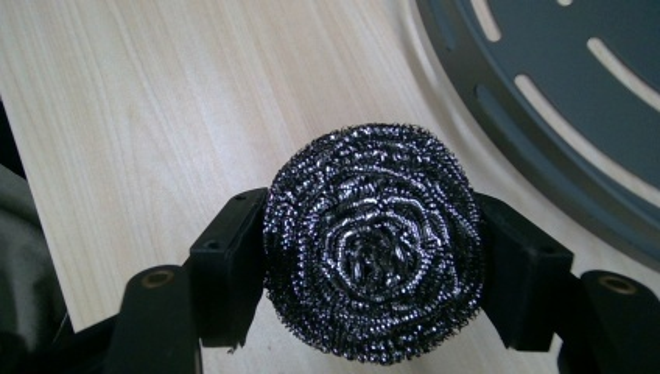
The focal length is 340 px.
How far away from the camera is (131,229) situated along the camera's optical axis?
0.182 meters

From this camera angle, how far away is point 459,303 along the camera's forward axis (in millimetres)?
65

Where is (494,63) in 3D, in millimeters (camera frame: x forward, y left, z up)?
(171, -84, 63)

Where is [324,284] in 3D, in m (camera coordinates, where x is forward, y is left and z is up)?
(0.065, 0.001, -0.019)

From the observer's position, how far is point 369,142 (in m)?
0.070

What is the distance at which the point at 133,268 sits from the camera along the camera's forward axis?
180 mm

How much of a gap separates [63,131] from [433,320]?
0.722ft

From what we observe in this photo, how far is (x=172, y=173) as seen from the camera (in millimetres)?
183

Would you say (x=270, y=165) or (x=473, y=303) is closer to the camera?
(x=473, y=303)

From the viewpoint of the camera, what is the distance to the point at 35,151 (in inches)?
7.50

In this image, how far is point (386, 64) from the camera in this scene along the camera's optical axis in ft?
0.587

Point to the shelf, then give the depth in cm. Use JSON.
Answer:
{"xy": [561, 117], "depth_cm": 16.7}

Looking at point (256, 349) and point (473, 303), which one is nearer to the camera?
point (473, 303)

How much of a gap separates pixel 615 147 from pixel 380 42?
0.415 ft

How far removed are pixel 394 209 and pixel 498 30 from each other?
0.520 ft

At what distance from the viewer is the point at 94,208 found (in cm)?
18.5

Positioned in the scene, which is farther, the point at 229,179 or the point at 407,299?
the point at 229,179

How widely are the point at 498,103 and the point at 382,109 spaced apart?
2.29 inches
